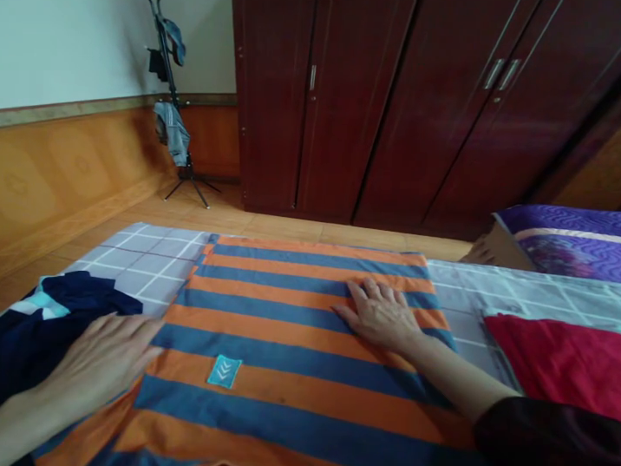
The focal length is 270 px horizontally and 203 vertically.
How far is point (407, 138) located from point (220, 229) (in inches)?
46.78

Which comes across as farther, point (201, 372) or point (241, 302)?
point (241, 302)

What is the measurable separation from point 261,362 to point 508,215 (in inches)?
46.35

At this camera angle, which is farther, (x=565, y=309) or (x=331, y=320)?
(x=565, y=309)

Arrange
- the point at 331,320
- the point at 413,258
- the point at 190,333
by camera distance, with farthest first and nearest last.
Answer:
the point at 413,258
the point at 331,320
the point at 190,333

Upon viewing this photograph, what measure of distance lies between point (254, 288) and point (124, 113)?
1923 mm

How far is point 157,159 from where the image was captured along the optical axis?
6.222 ft

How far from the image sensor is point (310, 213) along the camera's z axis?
1878 millimetres

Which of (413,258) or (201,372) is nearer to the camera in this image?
(201,372)

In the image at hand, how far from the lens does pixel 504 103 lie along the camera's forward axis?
1.216 metres

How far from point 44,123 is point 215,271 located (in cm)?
153.0

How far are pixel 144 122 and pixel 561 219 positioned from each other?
7.614ft

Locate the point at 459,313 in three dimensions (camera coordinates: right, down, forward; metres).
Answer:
(0.214, 0.157, 0.481)

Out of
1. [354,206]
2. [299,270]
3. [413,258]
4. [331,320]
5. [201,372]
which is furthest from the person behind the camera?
[354,206]

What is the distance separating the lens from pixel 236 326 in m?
0.389

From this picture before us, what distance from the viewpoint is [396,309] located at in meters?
0.425

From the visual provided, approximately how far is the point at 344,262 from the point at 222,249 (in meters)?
0.245

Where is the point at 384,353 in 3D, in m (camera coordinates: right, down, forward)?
(0.085, 0.195, 0.382)

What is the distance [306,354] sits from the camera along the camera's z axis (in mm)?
375

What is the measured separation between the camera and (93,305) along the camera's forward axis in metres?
0.369

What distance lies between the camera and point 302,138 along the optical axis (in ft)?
4.597

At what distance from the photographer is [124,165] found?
5.297ft

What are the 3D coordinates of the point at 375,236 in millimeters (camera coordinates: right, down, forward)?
(393, 19, 1867)
